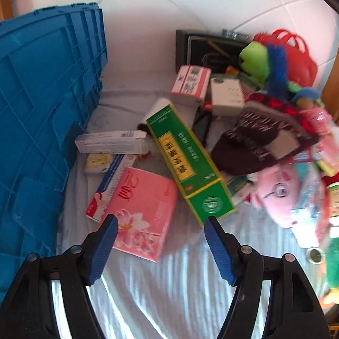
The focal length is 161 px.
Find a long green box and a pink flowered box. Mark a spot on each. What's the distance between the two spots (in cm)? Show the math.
Long green box: pixel (186, 159), depth ≈ 21.5 cm
Pink flowered box: pixel (144, 209), depth ≈ 20.1 cm
Difference in the image plane ≈ 8.5 cm
Depth difference = 21.5 − 20.1 = 1.4 cm
Straight-line distance = √(difference in the image plane² + depth difference²) = √(8.5² + 1.4²) = 8.6 cm
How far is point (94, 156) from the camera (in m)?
0.291
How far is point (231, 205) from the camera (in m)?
0.191
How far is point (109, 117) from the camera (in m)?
0.379
